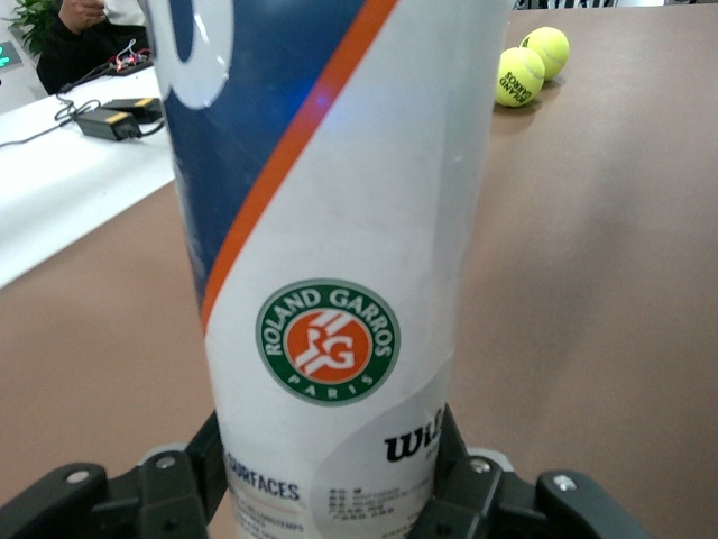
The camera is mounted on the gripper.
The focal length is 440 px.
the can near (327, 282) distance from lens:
0.077 m
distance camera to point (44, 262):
0.431 m
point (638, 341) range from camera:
0.267 m
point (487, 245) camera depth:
0.359 m
